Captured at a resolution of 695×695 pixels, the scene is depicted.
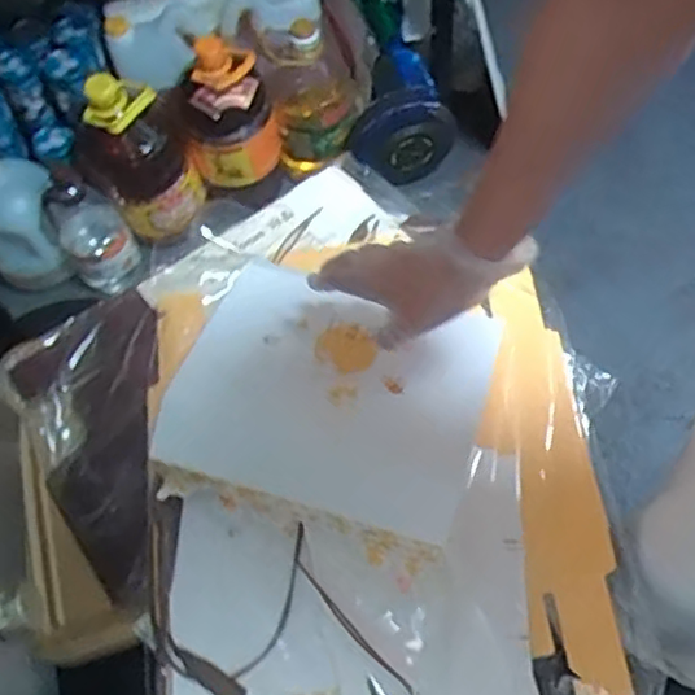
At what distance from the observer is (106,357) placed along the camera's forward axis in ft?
2.994

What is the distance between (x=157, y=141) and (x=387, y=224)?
2.646 feet

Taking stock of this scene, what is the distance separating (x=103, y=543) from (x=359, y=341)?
34.1cm

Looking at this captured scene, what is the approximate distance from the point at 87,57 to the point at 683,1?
1478 mm

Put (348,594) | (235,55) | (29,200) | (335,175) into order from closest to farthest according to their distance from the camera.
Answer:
(348,594) < (335,175) < (235,55) < (29,200)

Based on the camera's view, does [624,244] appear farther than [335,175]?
Yes

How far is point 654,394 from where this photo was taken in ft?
4.746

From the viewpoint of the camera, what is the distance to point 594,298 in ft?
4.841

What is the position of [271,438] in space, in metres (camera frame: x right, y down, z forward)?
(-0.071, 0.085, 0.743)

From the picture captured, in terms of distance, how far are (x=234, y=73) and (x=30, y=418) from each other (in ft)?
2.856

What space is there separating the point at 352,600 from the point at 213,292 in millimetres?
381

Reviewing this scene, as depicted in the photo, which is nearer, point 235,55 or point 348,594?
point 348,594

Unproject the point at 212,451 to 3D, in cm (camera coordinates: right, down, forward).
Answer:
(-12.0, 9.2, 70.7)

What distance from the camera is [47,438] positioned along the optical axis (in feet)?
2.863

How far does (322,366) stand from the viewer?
0.705 m

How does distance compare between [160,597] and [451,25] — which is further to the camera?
[451,25]

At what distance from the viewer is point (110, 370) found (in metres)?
0.904

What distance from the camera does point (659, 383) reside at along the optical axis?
145.6 cm

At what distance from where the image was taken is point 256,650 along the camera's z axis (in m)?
0.717

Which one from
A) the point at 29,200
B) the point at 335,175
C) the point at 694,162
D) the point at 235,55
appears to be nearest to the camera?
the point at 335,175

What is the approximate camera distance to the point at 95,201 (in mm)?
1715

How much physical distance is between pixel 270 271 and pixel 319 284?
0.196 meters

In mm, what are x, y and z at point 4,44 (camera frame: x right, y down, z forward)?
(-776, -685, 1781)
